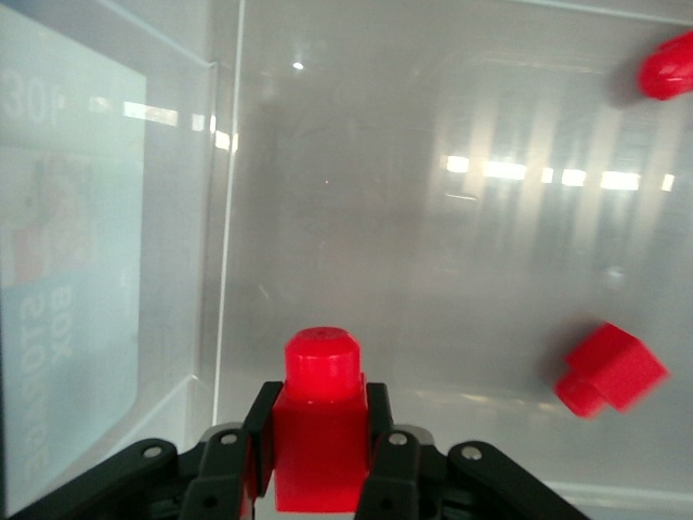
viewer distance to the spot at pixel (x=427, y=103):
24.0 cm
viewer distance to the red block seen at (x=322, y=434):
13.5 cm
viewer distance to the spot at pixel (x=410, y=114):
24.1 cm
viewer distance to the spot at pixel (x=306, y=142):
24.3 cm
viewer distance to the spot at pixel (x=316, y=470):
13.5 cm
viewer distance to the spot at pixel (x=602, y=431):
28.4 cm
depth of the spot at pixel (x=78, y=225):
23.4 cm
